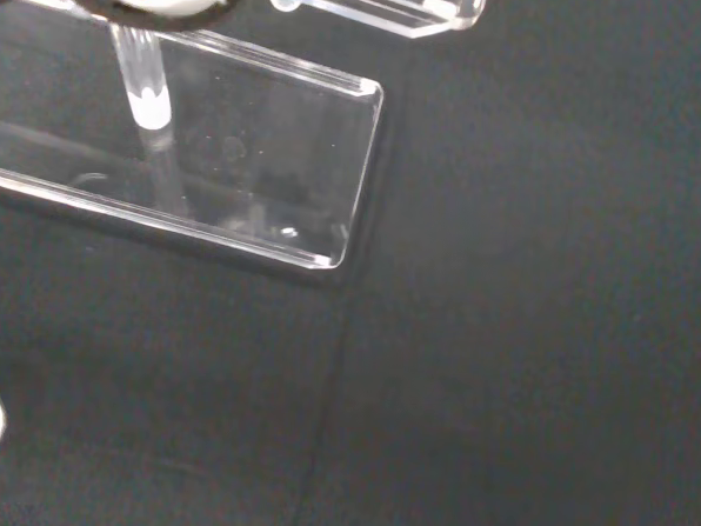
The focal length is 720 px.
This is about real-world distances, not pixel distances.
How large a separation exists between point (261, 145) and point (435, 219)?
0.089 m

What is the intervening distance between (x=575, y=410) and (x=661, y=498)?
5.4 cm

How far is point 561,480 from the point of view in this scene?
32.1cm

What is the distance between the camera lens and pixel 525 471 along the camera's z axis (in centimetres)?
31.9

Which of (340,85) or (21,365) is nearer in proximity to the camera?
(21,365)

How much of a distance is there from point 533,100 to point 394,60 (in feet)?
0.241

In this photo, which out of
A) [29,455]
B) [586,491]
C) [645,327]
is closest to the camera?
[29,455]

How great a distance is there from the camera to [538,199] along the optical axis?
1.154 feet

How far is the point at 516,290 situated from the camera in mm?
338

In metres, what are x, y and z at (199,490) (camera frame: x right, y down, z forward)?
(-0.061, 0.092, 0.294)

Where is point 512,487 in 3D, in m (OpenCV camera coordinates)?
(0.071, 0.098, 0.316)

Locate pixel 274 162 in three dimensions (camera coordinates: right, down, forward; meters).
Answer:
(-0.035, -0.046, 0.331)

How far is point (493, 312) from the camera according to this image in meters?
0.334

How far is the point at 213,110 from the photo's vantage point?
0.332 metres

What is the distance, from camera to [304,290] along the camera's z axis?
32.1 centimetres

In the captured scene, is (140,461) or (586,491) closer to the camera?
(140,461)

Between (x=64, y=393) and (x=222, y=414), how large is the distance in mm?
64

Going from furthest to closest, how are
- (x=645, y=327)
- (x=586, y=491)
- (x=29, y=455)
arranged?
(x=645, y=327) → (x=586, y=491) → (x=29, y=455)

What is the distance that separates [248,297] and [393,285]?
0.066m

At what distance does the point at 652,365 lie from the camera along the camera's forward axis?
1.120 feet

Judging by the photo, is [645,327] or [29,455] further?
[645,327]

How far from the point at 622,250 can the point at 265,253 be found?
0.174 m

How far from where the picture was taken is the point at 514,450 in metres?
0.320
